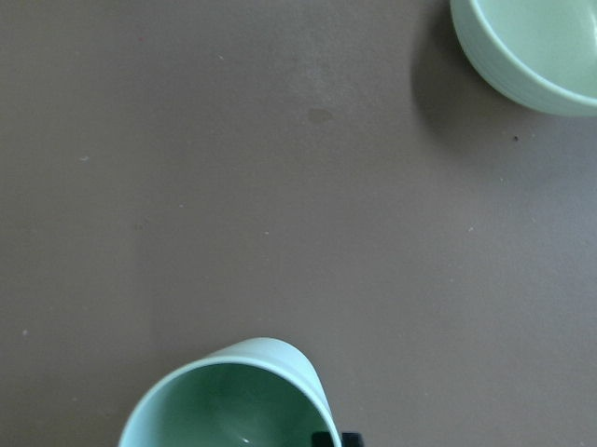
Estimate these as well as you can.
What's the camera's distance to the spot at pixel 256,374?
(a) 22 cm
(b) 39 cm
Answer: (a) 22 cm
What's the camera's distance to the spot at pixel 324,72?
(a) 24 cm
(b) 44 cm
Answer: (a) 24 cm
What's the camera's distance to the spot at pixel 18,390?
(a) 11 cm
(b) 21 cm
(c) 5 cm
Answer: (b) 21 cm
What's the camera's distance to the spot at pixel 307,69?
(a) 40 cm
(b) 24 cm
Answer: (b) 24 cm
